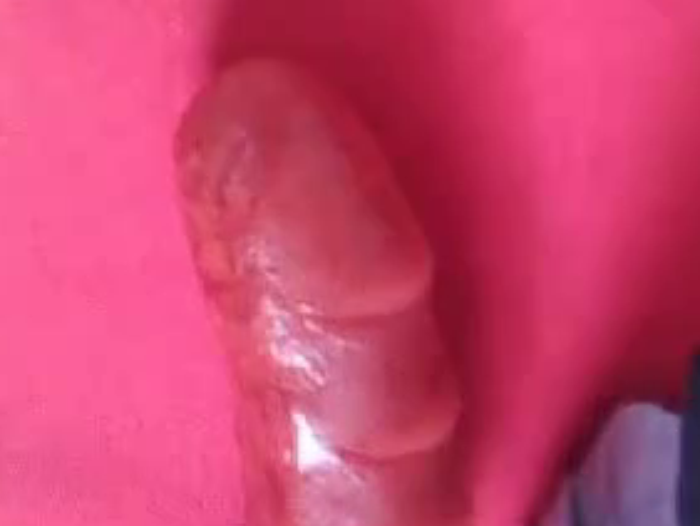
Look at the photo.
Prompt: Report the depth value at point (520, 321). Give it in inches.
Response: It's 6.4 in away.

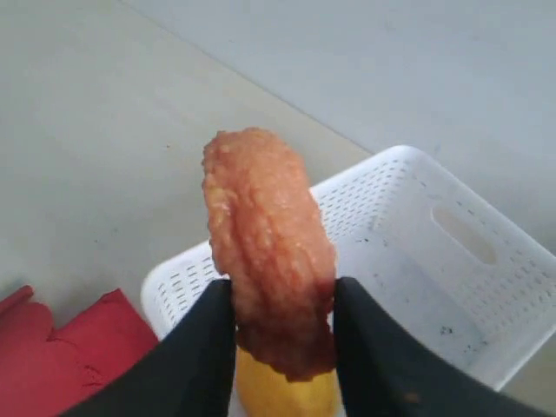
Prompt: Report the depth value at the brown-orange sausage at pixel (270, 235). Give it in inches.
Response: It's 4.1 in away.

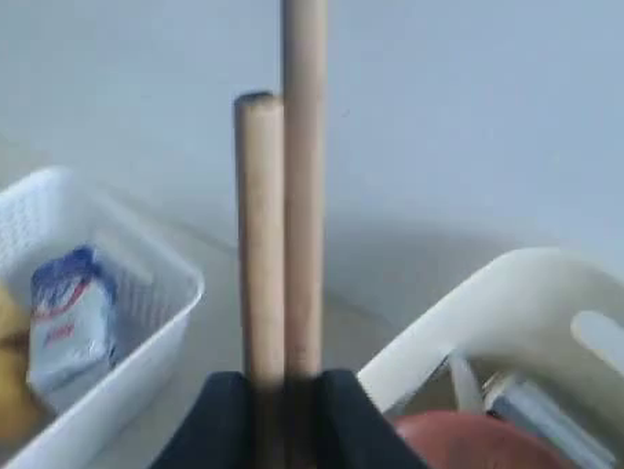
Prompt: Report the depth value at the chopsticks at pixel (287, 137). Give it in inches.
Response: It's 3.6 in away.

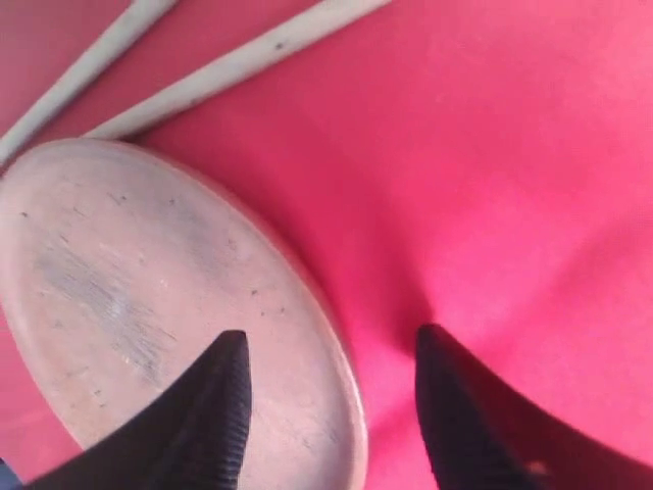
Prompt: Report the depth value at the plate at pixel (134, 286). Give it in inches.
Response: It's 6.4 in away.

